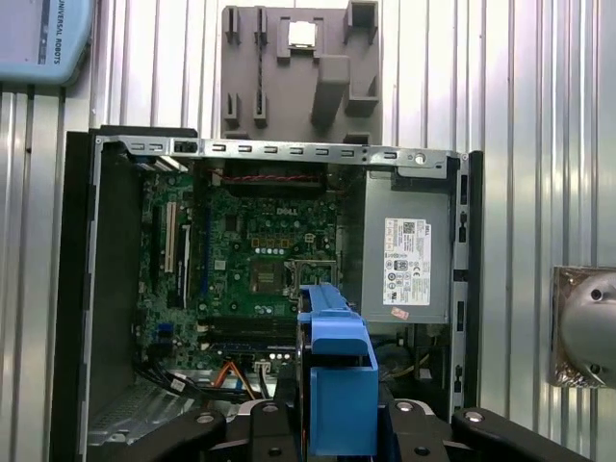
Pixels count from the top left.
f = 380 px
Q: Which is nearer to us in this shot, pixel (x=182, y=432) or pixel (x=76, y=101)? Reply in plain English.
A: Pixel (x=182, y=432) is closer to the camera.
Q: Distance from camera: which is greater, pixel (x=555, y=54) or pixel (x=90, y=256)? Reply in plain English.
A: Pixel (x=555, y=54) is the farther one.
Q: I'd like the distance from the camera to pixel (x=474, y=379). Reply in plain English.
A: It's 32.9 cm away.
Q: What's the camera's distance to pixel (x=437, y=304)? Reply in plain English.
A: Maybe 34.3 cm.
